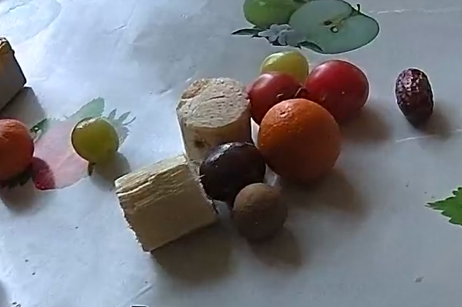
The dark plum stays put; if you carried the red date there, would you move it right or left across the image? left
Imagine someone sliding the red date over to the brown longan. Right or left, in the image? left
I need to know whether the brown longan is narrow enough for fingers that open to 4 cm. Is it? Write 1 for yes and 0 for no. 1
